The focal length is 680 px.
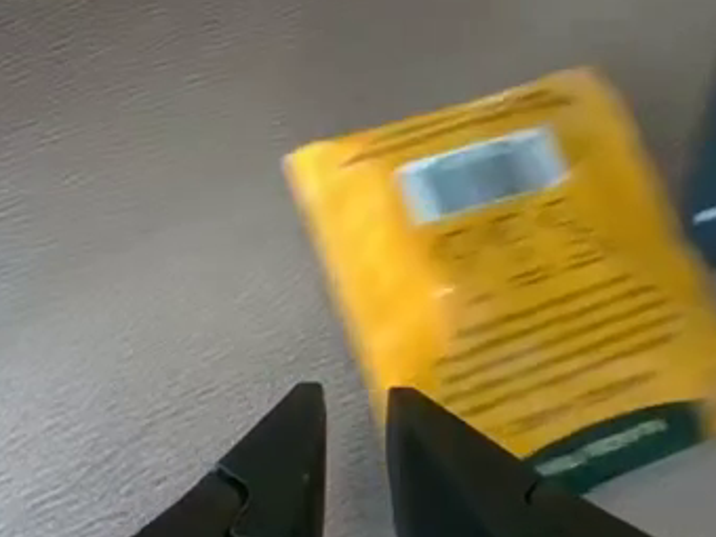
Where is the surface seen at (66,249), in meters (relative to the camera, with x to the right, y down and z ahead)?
(-0.054, -0.004, 0.123)

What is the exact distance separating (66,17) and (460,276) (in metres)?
0.10

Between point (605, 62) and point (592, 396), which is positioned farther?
point (605, 62)

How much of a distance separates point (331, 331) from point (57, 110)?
69mm

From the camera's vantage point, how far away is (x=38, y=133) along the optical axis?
0.13 meters

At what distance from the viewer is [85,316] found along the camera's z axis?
0.12 meters

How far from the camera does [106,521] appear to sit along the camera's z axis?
11.0 cm

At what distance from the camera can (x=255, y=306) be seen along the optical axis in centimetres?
12.6

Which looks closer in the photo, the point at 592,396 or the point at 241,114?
the point at 592,396

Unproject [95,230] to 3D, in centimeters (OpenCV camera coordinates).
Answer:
(-4.9, -0.7, 12.5)

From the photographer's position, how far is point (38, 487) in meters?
0.11

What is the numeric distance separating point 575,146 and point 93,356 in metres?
0.09

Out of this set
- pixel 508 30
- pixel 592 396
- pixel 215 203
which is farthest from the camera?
pixel 508 30

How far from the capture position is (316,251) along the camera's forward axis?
0.13m

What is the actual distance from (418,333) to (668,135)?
0.264 ft

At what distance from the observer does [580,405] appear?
4.27 inches

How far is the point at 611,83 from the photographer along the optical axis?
0.503ft

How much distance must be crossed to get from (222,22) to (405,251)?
67 mm

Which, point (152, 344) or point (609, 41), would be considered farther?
point (609, 41)

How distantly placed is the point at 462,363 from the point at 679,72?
0.09m

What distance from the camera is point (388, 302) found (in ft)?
0.36

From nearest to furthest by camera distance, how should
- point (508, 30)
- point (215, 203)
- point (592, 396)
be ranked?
point (592, 396), point (215, 203), point (508, 30)

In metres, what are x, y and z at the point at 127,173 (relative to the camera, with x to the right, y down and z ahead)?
(-0.044, -0.018, 0.129)
